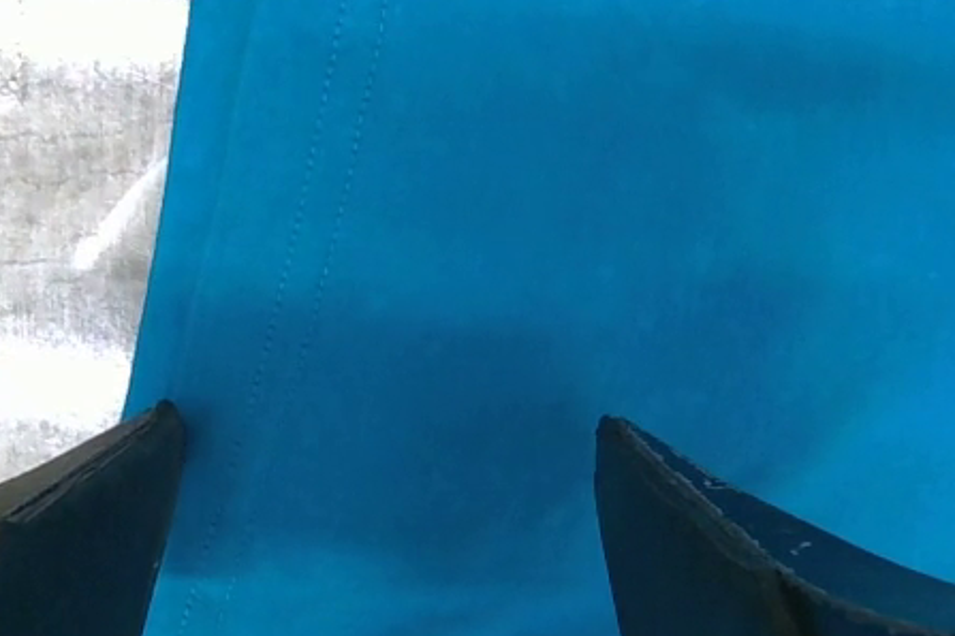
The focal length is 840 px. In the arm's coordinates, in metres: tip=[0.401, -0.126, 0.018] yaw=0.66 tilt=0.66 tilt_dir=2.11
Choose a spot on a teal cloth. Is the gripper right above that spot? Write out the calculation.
Teal cloth: pixel (592, 135)
Spot straight below the gripper: (383, 425)
Offset right in the picture ≈ 0.034 m
Offset up in the picture ≈ 0.052 m
Picture right, in the arm's axes = (cos(yaw), sin(yaw)) = (cos(0.66), sin(0.66)) = (0.790, 0.613)
Picture up, in the arm's axes = (-sin(yaw), cos(yaw)) = (-0.613, 0.790)
Move = offset right · picture right + offset up · picture up = 0.034 · (0.790, 0.613) + 0.052 · (-0.613, 0.790) = (-0.005, 0.062) m
Goal = tip + move = (0.401, -0.126) + (-0.005, 0.062) = (0.396, -0.064) m
Length of the move = √((-0.005)² + 0.062²) = 0.062 m
Lined up (within 0.02 m)? 0.062 ≥ 0.02, so no
